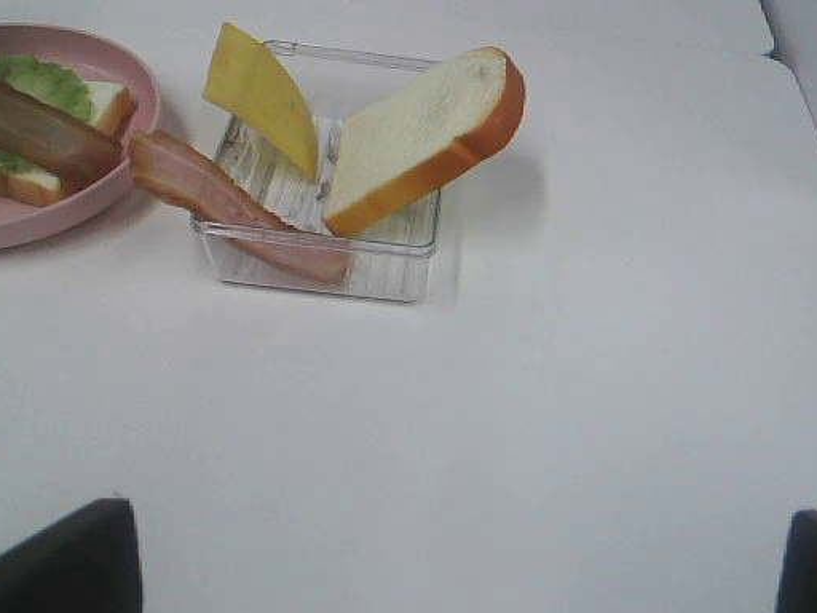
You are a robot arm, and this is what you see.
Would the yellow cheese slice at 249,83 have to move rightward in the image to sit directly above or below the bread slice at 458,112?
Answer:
yes
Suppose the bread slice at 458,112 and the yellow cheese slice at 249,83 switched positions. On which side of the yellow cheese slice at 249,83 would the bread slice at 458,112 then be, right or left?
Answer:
left
